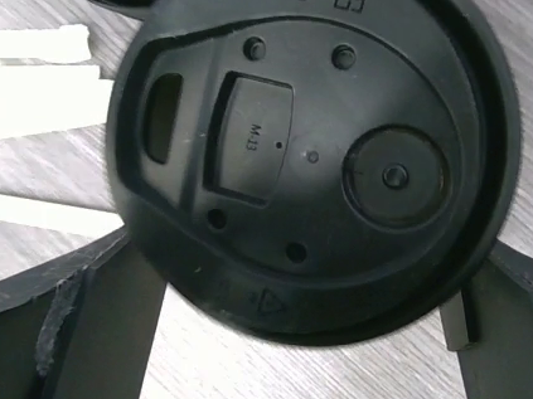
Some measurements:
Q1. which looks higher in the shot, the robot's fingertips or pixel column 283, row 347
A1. the robot's fingertips

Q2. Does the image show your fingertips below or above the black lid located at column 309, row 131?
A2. below

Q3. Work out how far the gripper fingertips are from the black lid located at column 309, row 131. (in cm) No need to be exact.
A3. 6 cm

